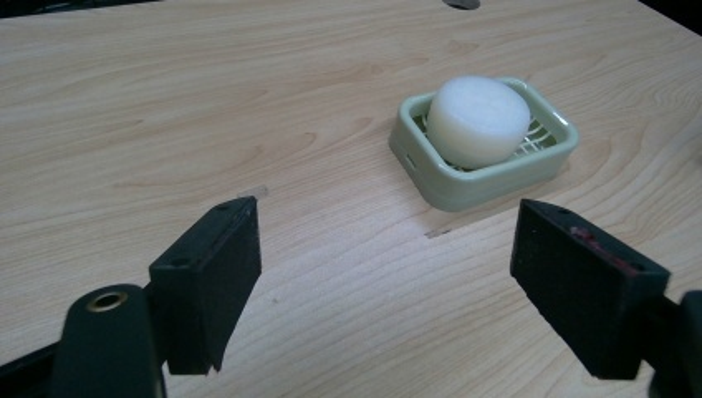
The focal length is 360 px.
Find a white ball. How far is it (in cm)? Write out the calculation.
Position in the image: (479, 118)
Edge pixels: (427, 122), (528, 122)
Span in pixels = 528 - 427 = 101 px
Physical span ≈ 6.5 cm
Distance = focal length · physical span / span in pixels = 360 · 6.5 / 101 = 23.2 cm
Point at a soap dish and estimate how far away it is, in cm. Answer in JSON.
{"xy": [454, 188], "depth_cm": 23.1}
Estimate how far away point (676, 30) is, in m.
0.447
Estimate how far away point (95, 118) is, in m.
0.267
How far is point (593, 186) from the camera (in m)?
0.275
